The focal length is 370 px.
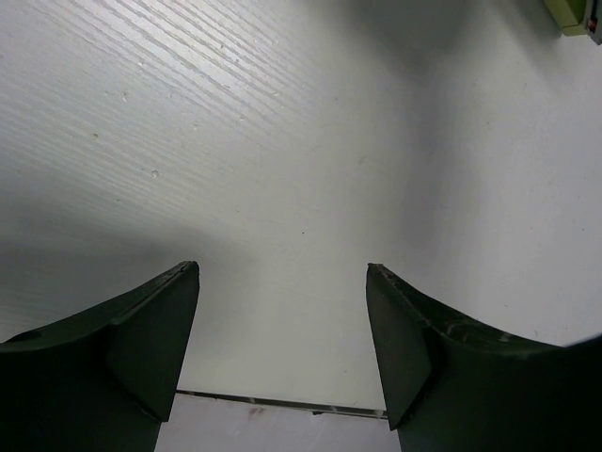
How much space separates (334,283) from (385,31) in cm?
18.4

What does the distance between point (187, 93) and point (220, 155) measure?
1.51 inches

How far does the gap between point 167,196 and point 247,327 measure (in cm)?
11.2

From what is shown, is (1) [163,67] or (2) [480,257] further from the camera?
(2) [480,257]

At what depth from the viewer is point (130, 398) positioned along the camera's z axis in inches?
3.57

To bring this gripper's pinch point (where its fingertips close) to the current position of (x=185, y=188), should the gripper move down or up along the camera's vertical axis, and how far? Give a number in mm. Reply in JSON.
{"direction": "up", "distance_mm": 40}

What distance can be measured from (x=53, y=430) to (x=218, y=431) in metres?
0.246

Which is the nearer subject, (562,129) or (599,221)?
(562,129)

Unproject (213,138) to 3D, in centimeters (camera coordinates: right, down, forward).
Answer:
(-4.6, -5.2, 21.3)

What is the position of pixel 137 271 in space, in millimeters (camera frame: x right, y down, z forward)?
(-92, 25, 216)

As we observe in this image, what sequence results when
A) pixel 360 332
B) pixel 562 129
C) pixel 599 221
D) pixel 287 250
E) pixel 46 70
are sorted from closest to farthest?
1. pixel 46 70
2. pixel 287 250
3. pixel 360 332
4. pixel 562 129
5. pixel 599 221

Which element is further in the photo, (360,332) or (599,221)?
(599,221)

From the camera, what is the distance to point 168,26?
0.606 feet

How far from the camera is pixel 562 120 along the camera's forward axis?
374 mm

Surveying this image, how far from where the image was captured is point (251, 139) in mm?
224

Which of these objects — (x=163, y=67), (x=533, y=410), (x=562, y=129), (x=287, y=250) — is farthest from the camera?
(x=562, y=129)

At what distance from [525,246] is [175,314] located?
0.423 m

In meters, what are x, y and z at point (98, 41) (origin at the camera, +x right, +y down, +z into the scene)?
(-0.093, -0.089, 0.173)

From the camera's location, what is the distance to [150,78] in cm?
18.8

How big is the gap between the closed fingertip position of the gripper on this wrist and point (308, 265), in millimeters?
127

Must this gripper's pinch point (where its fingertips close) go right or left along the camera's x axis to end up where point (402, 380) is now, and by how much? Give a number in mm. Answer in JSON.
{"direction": "right", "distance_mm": 35}

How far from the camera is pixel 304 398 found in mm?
320

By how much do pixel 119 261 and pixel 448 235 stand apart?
278 millimetres

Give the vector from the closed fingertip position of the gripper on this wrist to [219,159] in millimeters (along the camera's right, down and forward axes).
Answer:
(-39, -58, 69)

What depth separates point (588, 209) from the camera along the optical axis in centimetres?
46.3

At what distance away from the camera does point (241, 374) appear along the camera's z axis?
278 mm

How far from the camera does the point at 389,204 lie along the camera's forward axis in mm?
296
